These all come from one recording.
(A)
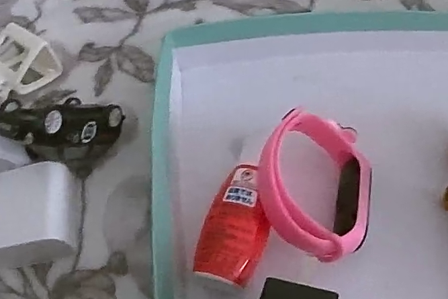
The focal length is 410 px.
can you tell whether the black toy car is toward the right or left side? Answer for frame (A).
left
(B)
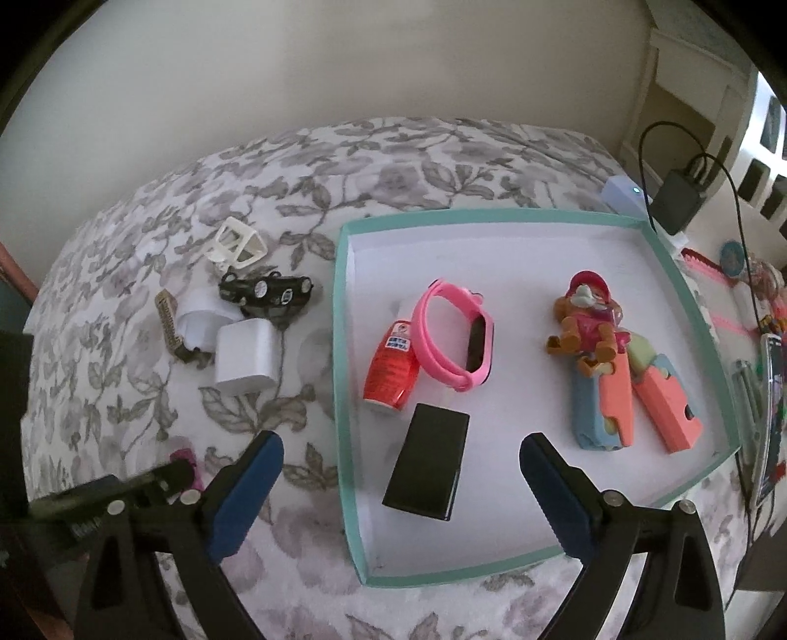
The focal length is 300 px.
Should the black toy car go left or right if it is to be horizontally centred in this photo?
right
